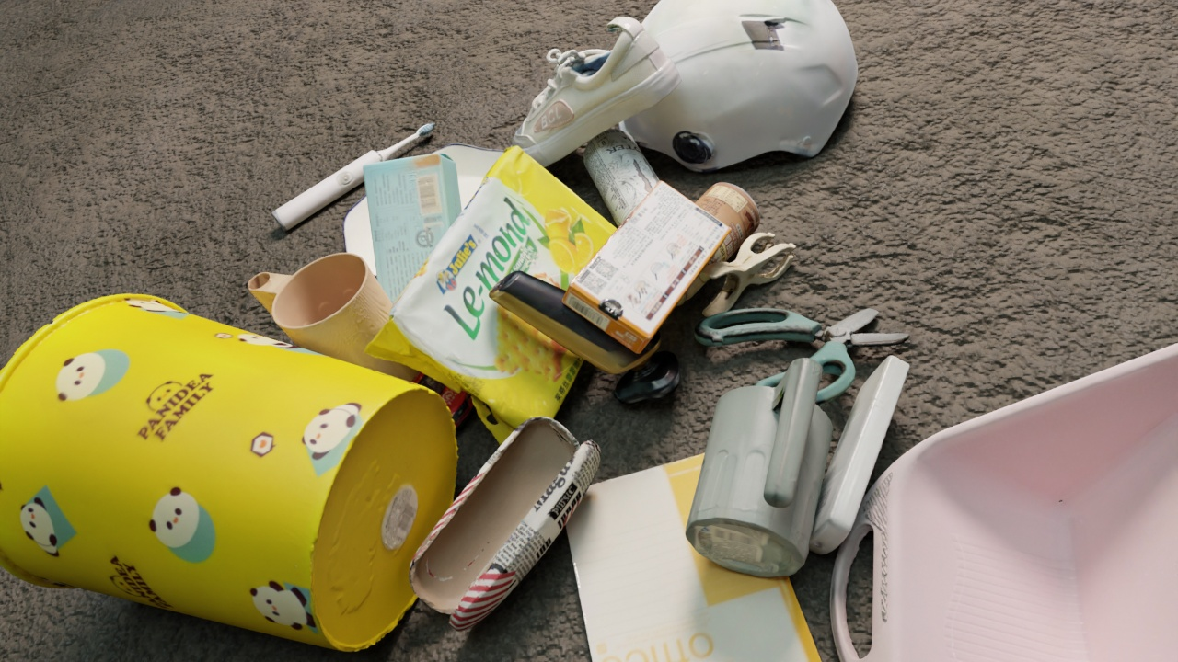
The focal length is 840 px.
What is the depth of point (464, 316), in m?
0.693
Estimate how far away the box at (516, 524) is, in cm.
60.3
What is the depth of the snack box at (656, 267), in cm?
68.4
